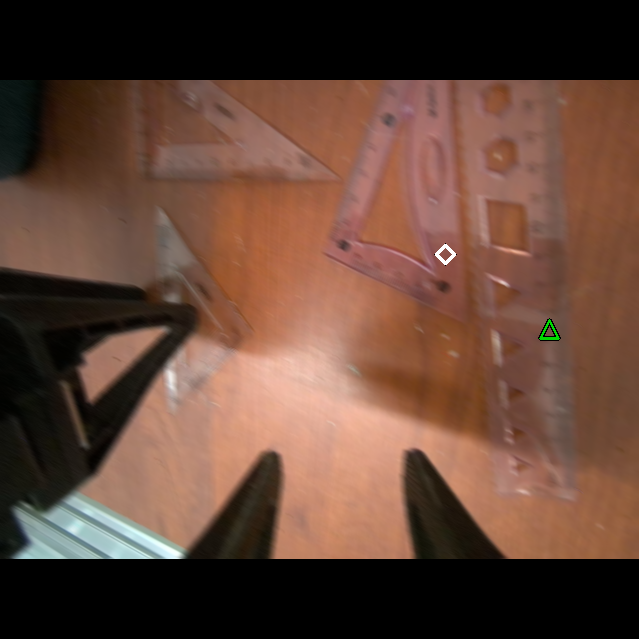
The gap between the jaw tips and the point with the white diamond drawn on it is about 8.6 centimetres.
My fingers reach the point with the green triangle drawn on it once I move 7.9 centimetres right, 3.6 centimetres up and 3.1 centimetres forward.
